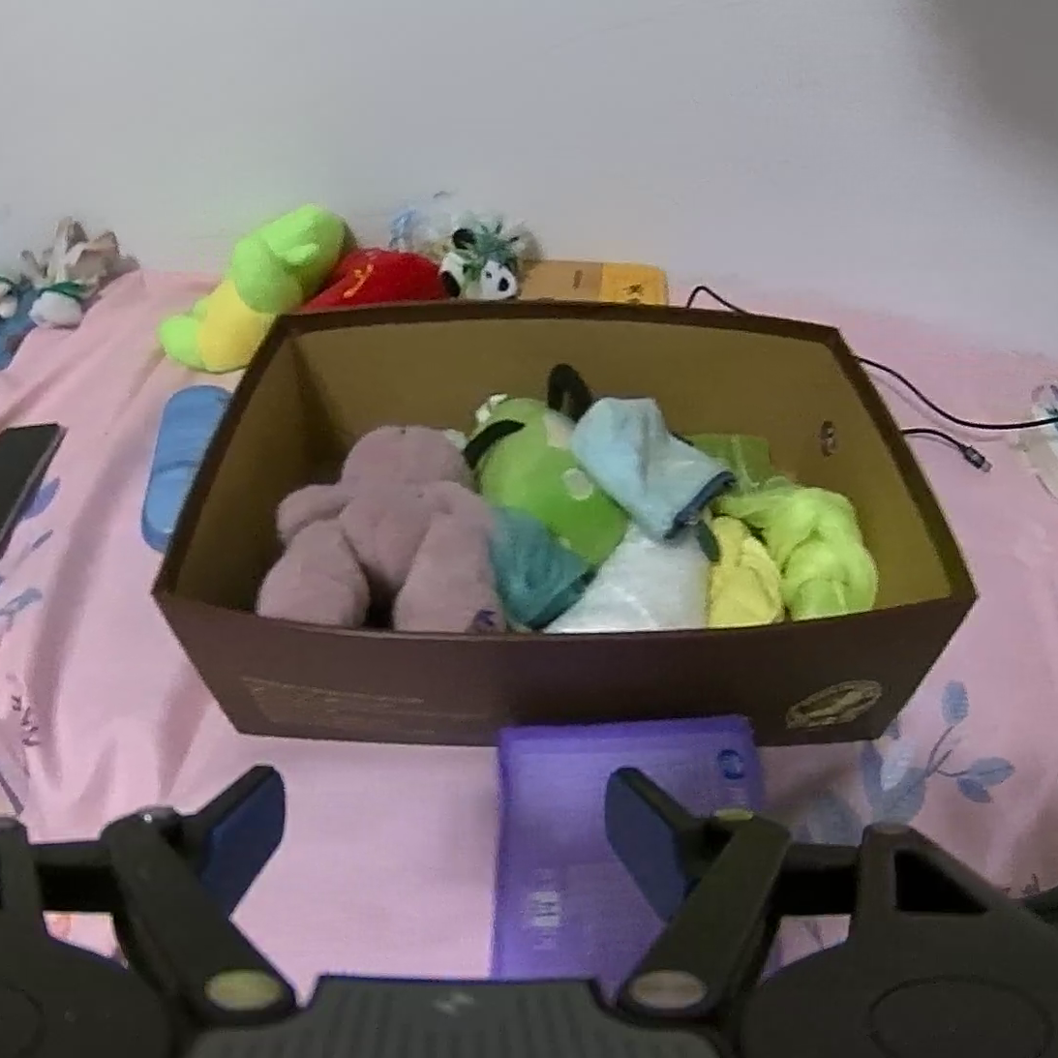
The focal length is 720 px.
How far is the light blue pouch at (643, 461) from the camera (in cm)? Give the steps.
Actual size ~ 6.9 cm
Edge pixels: (586, 411), (701, 513)
Size in the image = sqrt((701 - 586)**2 + (513 - 411)**2) = 154 px
Distance = focal length * actual size / size in the image = 720 * 6.9 / 154 = 32.3 cm
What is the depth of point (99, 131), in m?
0.531
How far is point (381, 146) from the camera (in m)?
0.532
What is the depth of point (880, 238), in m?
0.493
